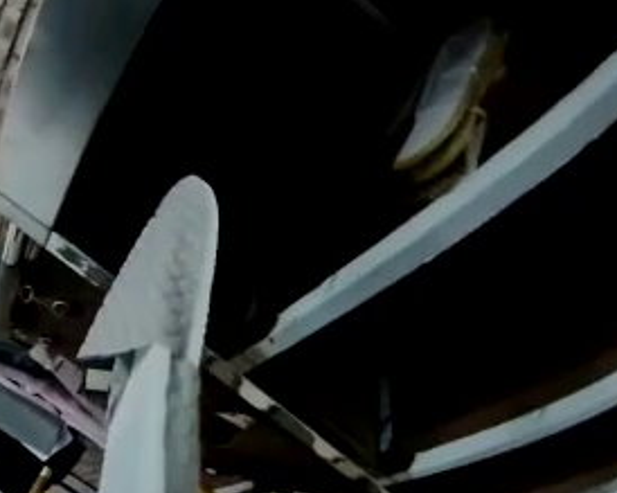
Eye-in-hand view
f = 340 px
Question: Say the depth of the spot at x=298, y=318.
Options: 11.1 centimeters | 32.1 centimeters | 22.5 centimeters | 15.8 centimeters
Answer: 32.1 centimeters

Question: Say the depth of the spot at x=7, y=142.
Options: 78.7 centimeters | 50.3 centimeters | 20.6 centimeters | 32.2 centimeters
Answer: 20.6 centimeters

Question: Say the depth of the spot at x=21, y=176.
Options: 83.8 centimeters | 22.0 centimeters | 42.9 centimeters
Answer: 22.0 centimeters

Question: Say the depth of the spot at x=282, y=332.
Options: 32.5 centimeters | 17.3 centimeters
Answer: 32.5 centimeters

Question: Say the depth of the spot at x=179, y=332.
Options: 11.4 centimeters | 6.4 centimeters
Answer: 11.4 centimeters

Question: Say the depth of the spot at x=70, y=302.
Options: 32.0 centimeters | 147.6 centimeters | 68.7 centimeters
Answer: 32.0 centimeters

